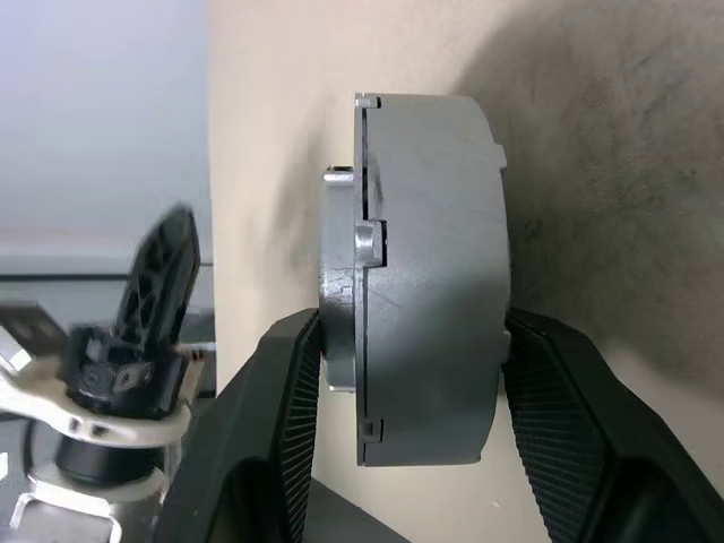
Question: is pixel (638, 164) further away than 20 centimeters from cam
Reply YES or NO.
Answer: NO.

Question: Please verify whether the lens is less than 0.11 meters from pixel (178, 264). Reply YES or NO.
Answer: NO.

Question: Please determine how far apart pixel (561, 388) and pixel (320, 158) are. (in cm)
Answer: 19.8 centimeters.

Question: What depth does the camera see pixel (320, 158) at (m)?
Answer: 0.243 meters.

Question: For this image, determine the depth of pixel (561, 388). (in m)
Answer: 0.070 meters.

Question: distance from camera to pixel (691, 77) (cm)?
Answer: 7.9 centimeters.

